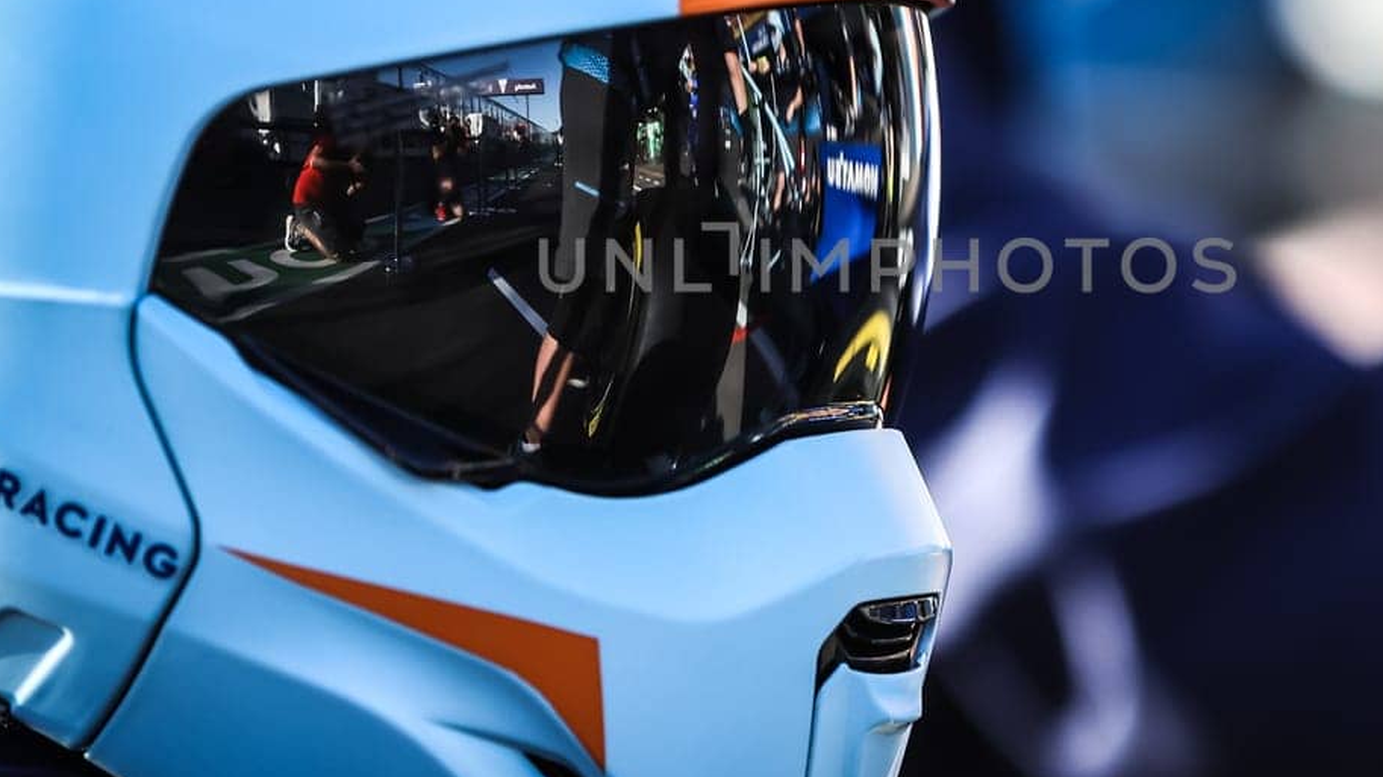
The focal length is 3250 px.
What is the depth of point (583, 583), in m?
0.657
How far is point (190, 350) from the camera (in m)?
0.637
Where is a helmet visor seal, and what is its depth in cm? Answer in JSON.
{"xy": [582, 241], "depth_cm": 65.4}
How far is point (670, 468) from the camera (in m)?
0.671
